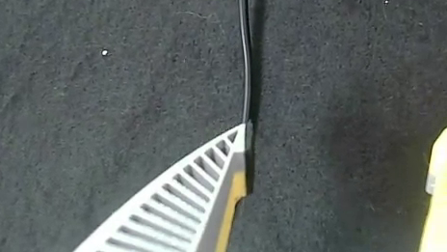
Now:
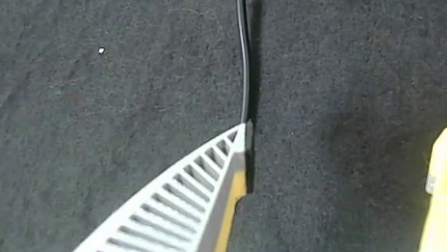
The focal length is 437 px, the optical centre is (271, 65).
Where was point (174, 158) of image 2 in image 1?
[175, 159]
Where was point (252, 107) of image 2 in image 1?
[254, 110]
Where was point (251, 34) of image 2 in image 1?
[253, 38]
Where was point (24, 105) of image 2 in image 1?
[27, 106]
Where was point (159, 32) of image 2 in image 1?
[162, 35]
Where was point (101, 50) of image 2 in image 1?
[104, 52]
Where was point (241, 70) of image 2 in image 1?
[242, 74]
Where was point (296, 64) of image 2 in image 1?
[297, 68]
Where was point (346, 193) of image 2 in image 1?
[345, 197]
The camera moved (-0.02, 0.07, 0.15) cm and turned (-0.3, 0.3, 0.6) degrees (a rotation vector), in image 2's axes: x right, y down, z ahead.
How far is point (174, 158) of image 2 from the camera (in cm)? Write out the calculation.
Same point in image 1: (175, 159)
Lens distortion: small
Corrected for the turn = (175, 159) rotated by (0.3, -0.3, -0.6) degrees = (174, 158)
Parallax in x = 174 − 174 = 0 px, too small to triangulate
Estimated depth ≈ 17.6 cm
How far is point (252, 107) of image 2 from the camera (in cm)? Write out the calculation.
Same point in image 1: (254, 110)
Lens distortion: small
Corrected for the turn = (254, 110) rotated by (0.3, -0.3, -0.6) degrees = (252, 108)
Parallax in y = 108 − 107 = 1 px, too small to triangulate
Estimated depth ≈ 16.9 cm
